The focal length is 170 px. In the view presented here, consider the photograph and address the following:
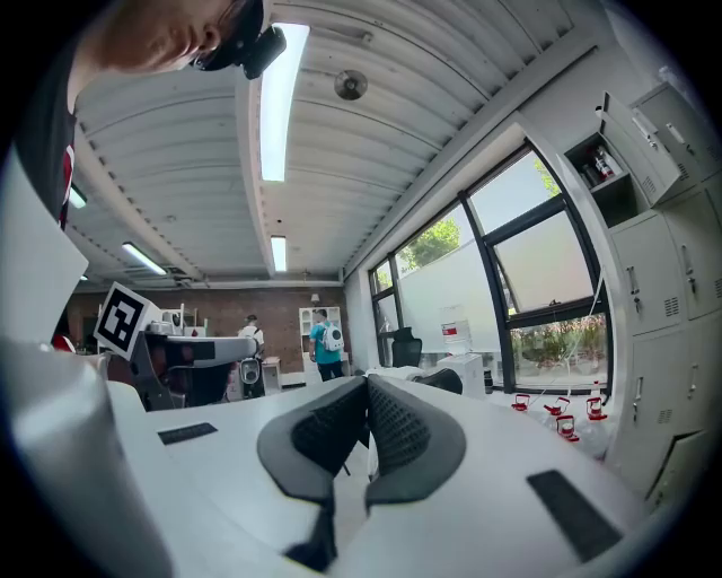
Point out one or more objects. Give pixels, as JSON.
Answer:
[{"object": "white garment", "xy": [408, 371]}]

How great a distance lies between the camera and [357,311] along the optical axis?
4710mm

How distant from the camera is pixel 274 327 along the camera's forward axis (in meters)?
4.605

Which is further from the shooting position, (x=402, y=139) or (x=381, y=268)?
(x=381, y=268)

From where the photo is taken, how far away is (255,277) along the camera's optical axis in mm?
4559

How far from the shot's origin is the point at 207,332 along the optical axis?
369.9cm

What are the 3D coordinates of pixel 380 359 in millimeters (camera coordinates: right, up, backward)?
(451, -1687, -4226)

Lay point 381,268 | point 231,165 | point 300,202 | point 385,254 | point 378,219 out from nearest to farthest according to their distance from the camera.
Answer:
point 231,165, point 300,202, point 378,219, point 385,254, point 381,268

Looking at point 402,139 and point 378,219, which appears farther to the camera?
point 378,219

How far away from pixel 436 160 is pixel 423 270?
1653 mm

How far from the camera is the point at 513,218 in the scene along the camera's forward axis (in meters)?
1.389

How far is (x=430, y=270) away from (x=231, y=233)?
3.609m

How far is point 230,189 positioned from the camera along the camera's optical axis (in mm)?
1745

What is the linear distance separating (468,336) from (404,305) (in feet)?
6.288

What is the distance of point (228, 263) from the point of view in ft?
12.037

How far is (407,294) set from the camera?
321.3cm

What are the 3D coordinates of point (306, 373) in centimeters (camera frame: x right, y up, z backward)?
(-148.1, -206.1, -410.7)

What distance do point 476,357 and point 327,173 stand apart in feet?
8.599
